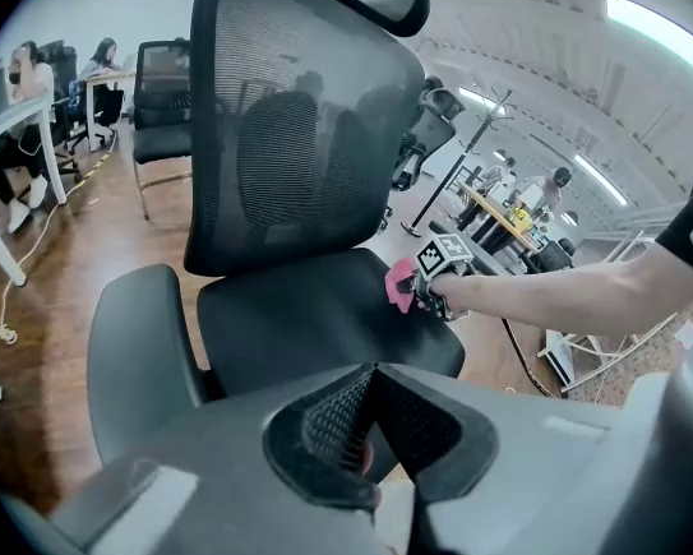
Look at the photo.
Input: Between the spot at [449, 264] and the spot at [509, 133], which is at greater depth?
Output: The spot at [509, 133], by depth.
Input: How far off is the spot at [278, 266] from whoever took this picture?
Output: I'd say 431 millimetres.
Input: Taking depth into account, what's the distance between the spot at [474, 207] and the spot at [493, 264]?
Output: About 1575 millimetres.
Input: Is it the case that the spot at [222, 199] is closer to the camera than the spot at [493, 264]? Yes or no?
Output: yes
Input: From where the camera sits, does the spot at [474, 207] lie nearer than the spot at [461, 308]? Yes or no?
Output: no
